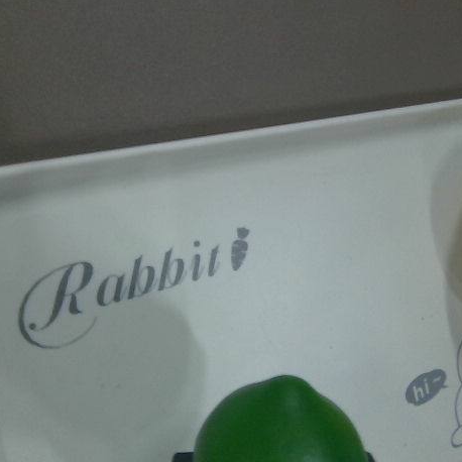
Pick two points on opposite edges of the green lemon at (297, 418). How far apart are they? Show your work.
True size ≈ 3.7 cm
Edges: (207, 418), (347, 418)
Size in pixels = 347 - 207 = 140 px
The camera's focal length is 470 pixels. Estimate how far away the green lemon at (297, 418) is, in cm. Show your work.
Depth = focal length × true size / size in pixels = 470 × 3.7 / 140 = 12.4 cm
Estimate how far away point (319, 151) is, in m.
0.199
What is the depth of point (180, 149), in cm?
16.0
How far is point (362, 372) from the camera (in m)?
0.219
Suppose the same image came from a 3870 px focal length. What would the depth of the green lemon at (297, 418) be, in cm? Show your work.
Depth = focal length × true size / size in pixels = 3870 × 3.7 / 140 = 102.3 cm
